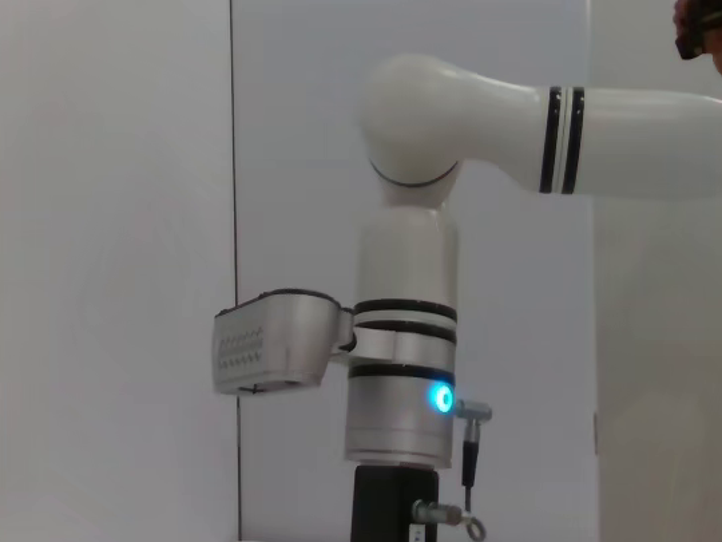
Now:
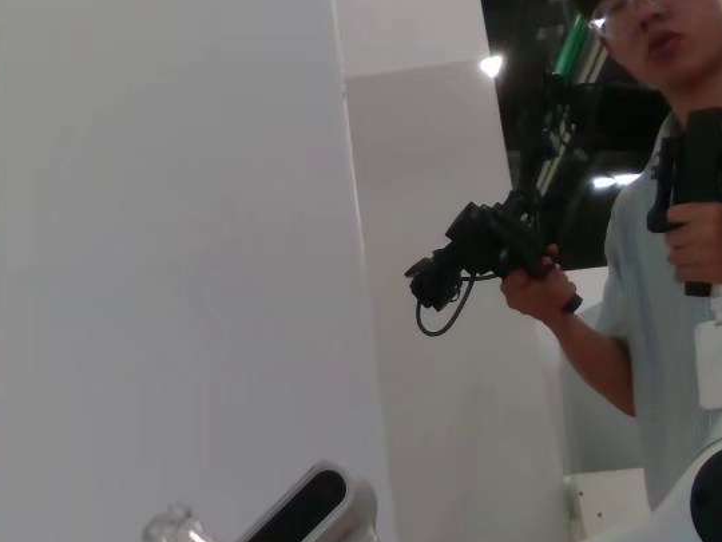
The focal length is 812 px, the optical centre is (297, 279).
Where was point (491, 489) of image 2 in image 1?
[709, 247]
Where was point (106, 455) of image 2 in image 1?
[337, 188]
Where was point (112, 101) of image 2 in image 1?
out of view
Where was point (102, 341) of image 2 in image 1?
[333, 88]
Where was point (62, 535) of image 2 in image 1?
[302, 251]
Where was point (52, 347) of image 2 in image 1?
[291, 93]
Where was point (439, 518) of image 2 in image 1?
[649, 272]
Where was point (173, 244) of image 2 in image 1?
out of view
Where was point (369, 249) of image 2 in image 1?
out of view
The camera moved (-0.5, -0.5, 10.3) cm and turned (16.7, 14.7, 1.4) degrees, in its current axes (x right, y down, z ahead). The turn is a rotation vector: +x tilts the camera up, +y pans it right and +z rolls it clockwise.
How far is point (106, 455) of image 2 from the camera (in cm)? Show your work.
Match in image 1: (337, 188)
Lens distortion: small
Corrected for the turn = (337, 188) rotated by (-16.7, -14.7, -1.4) degrees = (125, 430)
Parallax in y = 430 - 455 = -25 px
Pixels from centre = 430 - 279 = 151 px
Depth = (focal length * move down - pixels from centre * move ahead) / parallax = (812 * (-0.5) - 151 * 10.3) / (-25) = (-406 - 1555.3) / (-25) = -1961.3 / (-25) = 78.5 cm
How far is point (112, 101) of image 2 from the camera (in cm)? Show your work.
Match in image 1: out of view, so can't triangulate
Depth by eye ~ 89.4 cm
